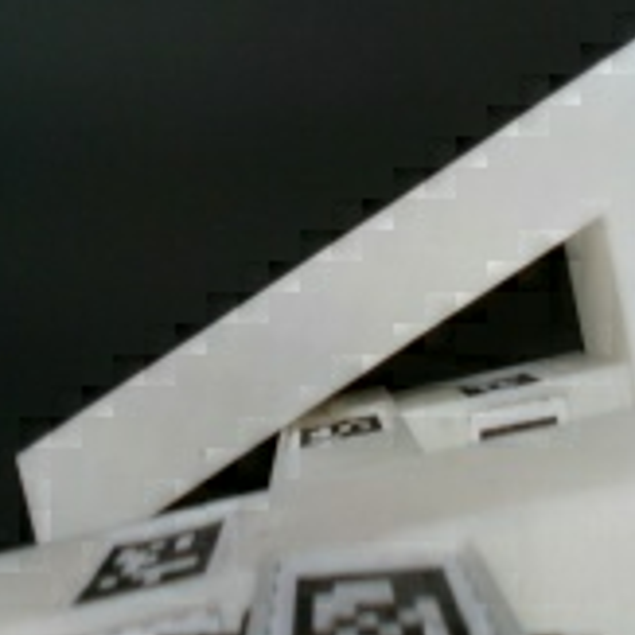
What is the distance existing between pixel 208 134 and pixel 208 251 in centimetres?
1.9

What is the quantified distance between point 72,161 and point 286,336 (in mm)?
77

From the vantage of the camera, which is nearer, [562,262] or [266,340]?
[266,340]

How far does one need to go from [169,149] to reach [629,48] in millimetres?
127

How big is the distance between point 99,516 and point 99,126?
0.068 meters

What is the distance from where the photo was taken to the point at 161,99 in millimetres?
184

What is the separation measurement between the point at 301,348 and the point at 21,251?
0.091m

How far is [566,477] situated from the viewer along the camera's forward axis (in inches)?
3.91

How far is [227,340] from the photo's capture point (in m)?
0.155

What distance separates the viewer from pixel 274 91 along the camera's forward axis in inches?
7.24

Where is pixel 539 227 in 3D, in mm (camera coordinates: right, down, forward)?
(56, -13, 155)

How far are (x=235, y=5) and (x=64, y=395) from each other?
0.083 m

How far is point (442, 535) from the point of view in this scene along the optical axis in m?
0.093

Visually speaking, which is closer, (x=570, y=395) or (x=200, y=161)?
(x=570, y=395)

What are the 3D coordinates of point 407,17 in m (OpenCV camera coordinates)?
(0.027, -0.050, 0.183)

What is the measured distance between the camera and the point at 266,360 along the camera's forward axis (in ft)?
0.510

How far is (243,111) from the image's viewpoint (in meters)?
0.184

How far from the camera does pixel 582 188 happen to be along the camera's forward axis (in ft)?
0.508

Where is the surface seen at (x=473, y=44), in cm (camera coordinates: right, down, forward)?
(4.6, -4.6, 18.3)

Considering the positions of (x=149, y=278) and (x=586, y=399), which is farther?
(x=149, y=278)

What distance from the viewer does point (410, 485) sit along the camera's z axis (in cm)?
10.4
